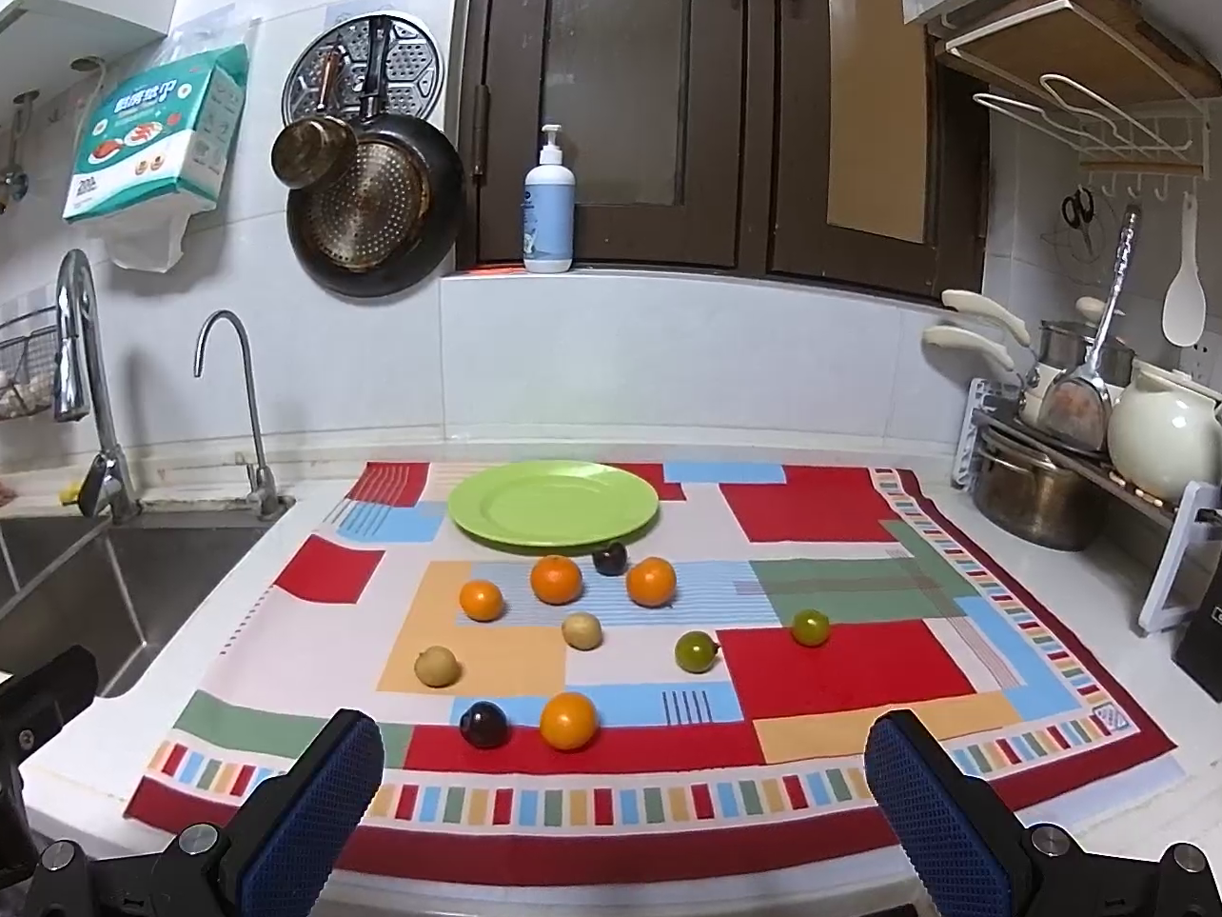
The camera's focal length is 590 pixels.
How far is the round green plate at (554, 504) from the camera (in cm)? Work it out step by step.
Actual size ≈ 21.8 cm
Opposite edges: (447, 503), (658, 509)
Apparent size = √((658 − 447)² + (509 − 503)²) = 211 px
Depth = focal length × actual size / apparent size = 590 × 21.8 / 211 = 61.0 cm
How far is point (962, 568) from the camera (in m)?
0.543
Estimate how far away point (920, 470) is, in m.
0.757
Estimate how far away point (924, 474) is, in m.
0.759
